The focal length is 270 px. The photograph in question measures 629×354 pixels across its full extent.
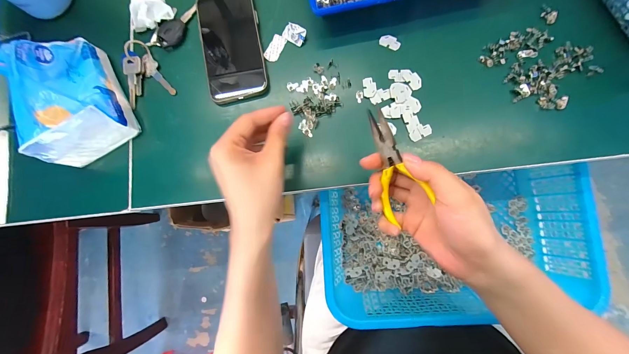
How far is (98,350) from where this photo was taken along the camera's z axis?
0.768 meters

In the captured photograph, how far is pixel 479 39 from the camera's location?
0.329 metres

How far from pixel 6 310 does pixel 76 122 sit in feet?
2.026

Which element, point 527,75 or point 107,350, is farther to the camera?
point 107,350

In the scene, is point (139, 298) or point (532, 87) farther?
point (139, 298)

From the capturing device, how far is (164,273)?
103.8 cm

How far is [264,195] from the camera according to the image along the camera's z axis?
0.812ft

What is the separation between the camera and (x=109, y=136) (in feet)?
1.088

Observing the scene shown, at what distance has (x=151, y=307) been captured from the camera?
1.082 m

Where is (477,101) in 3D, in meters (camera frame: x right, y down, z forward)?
(0.194, -0.090, 0.317)

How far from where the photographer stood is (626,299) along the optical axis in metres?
0.934

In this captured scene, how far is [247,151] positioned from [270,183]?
0.117ft

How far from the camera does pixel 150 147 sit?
0.368 m

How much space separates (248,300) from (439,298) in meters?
0.281

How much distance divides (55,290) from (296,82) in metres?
0.798

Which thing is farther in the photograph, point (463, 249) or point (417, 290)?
point (417, 290)

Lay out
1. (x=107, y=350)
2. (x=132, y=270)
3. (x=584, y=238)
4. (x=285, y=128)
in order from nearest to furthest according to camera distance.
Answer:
1. (x=285, y=128)
2. (x=584, y=238)
3. (x=107, y=350)
4. (x=132, y=270)

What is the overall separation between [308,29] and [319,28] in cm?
1.4

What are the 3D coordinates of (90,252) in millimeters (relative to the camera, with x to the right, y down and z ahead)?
(-918, 309, 1094)

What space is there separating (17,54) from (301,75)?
0.315 meters

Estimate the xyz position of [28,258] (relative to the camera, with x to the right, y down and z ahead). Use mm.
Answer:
(-685, 195, 640)

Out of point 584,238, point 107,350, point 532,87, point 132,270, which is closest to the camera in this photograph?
point 532,87

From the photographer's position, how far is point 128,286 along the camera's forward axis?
1026 millimetres
